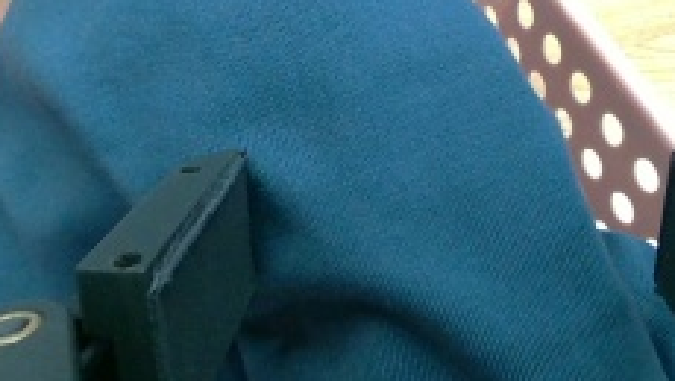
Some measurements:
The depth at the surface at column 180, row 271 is seven centimetres.
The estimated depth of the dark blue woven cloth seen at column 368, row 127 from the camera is ten centimetres.
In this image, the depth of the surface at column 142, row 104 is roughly twelve centimetres.
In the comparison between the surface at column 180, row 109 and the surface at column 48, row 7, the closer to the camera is the surface at column 180, row 109.
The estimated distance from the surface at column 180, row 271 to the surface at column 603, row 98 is thirteen centimetres.
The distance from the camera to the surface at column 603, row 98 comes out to sixteen centimetres.
